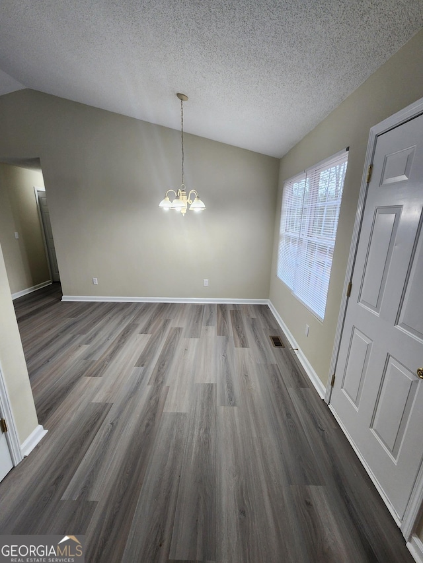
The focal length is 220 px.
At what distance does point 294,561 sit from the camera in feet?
3.30

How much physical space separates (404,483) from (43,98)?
5.81 m

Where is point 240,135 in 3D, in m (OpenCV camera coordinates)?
(0.42, -2.08, 3.06)

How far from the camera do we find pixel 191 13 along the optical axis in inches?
51.7

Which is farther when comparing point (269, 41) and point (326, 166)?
point (326, 166)

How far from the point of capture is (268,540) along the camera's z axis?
108 centimetres

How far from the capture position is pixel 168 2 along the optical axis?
1294mm

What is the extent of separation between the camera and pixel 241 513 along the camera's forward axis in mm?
1176

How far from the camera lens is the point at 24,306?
3.93 m

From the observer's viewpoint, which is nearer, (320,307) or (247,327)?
(320,307)

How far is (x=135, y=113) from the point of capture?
10.7 ft

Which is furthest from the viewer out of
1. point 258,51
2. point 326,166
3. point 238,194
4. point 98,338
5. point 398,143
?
point 238,194

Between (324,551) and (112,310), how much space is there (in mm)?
3727

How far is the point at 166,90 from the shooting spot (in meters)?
2.36

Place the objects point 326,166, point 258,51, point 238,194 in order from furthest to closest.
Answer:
point 238,194 > point 326,166 > point 258,51

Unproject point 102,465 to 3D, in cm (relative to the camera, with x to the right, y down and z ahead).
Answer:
(-71, 120, 140)

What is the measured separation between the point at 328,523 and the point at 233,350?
1634 mm

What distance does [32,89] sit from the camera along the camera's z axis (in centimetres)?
332

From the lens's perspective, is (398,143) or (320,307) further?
(320,307)

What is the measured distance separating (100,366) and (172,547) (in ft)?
5.63

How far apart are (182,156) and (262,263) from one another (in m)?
2.33

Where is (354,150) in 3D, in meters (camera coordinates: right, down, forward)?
(1.06, -0.97, 1.59)

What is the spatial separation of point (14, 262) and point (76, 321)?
7.24 ft
